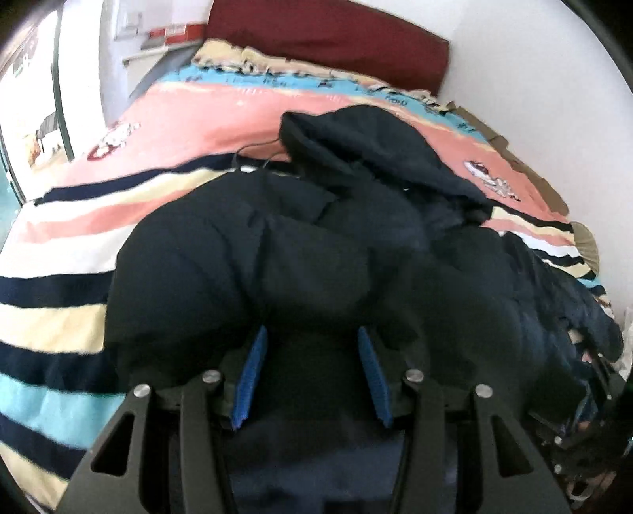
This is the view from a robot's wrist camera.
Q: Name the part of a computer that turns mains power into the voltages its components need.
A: The power supply unit
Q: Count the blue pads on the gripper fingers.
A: There are two blue pads.
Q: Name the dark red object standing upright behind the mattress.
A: It looks like the headboard of a bed.
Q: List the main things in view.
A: Black jacket, striped bedding, bed, dark red headboard, white wall, black gripper fingers with blue pads
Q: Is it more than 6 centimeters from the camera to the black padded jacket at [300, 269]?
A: Yes
